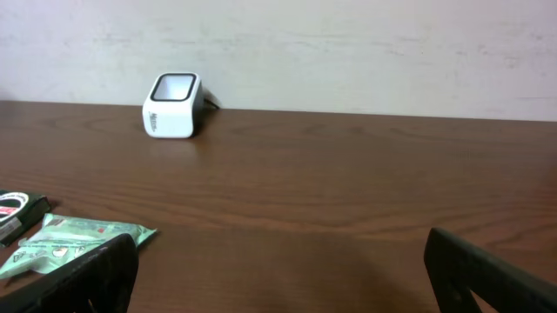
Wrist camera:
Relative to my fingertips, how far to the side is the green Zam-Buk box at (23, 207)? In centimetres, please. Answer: 28.5 centimetres to the left
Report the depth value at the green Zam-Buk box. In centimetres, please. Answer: about 31.4 centimetres
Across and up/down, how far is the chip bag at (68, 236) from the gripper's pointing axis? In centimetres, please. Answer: 20.4 centimetres to the left; 11.4 centimetres down
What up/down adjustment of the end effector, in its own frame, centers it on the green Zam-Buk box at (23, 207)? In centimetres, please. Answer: 11.3 centimetres down
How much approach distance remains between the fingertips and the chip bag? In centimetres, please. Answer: about 14.3 centimetres
